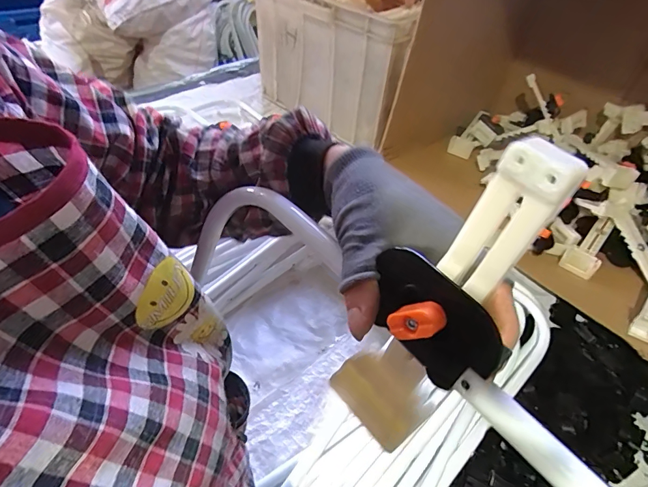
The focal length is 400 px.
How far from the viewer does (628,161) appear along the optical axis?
0.954 m

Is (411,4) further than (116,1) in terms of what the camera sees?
No

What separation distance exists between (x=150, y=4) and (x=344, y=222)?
1620 millimetres

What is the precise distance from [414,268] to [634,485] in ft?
2.078

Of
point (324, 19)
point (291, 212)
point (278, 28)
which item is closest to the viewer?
point (291, 212)

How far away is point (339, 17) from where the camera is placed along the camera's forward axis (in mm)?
914

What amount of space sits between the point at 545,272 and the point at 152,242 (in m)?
0.843

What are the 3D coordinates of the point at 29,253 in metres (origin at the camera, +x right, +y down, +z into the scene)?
(-0.097, 0.003, 0.134)

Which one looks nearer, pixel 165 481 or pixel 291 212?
pixel 165 481

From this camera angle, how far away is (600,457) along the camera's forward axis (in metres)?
0.571

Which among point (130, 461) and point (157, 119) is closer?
point (130, 461)

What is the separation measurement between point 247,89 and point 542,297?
1035 millimetres

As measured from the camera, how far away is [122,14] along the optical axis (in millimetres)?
1388

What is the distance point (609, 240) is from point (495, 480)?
59.3cm

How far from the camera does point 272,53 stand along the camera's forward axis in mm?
1120

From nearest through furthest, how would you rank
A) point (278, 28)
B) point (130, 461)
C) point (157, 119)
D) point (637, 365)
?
point (130, 461)
point (157, 119)
point (637, 365)
point (278, 28)

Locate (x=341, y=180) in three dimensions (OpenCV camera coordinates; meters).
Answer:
(0.012, -0.041, 0.261)

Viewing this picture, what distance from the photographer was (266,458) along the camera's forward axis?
547mm

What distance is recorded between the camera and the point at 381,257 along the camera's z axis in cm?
22.4

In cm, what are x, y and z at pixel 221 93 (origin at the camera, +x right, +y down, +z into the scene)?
(-33.3, -48.5, 131.0)

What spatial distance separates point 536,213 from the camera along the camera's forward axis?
0.581 ft

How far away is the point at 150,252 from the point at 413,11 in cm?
92.1

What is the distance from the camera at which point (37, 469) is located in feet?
0.420
